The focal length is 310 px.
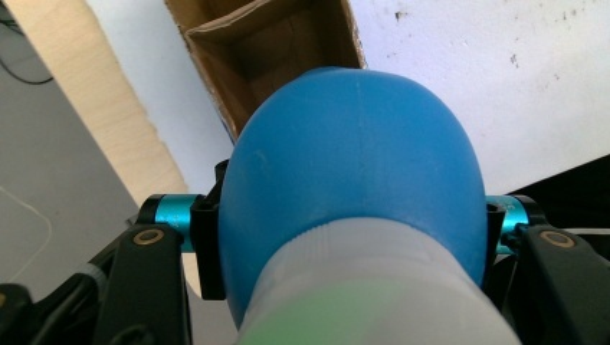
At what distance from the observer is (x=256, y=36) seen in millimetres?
346

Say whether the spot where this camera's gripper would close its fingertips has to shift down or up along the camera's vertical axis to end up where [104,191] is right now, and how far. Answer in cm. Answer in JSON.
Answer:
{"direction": "down", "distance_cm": 6.6}

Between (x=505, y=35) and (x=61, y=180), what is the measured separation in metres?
1.414

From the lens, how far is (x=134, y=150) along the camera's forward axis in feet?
1.305

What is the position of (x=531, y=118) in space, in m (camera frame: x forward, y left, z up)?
(0.381, -0.278, 0.067)

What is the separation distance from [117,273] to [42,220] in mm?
1512

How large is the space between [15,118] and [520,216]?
4.875ft

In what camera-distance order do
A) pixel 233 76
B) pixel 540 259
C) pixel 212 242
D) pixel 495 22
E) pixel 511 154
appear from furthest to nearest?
pixel 511 154 > pixel 495 22 > pixel 233 76 > pixel 212 242 > pixel 540 259

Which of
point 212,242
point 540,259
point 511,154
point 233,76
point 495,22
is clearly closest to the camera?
point 540,259

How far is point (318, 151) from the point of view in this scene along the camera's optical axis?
0.080 meters

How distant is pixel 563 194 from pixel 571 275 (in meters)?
0.566

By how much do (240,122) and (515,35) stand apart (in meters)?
0.332

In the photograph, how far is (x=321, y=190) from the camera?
77 millimetres

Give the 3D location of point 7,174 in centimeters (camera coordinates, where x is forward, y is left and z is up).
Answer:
(114.6, 109.9, -0.7)

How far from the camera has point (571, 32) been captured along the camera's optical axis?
1.164 feet

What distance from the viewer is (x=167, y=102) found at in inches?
14.97

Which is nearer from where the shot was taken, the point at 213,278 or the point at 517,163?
the point at 213,278

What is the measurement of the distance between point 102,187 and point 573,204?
1.377 meters

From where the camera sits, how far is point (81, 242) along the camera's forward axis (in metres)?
1.240

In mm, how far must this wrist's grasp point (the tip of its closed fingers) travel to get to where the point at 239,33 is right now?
214

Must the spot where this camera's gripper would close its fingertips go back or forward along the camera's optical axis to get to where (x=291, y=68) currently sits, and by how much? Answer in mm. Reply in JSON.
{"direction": "forward", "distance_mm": 247}

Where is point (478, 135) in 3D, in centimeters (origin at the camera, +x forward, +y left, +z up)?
(38.4, -21.4, 4.6)

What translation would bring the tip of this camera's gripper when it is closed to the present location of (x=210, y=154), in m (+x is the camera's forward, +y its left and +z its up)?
(0.288, 0.131, 0.031)

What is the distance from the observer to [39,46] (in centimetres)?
36.4

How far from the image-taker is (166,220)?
0.098 meters

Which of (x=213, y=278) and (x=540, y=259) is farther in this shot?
(x=213, y=278)

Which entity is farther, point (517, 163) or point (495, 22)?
point (517, 163)
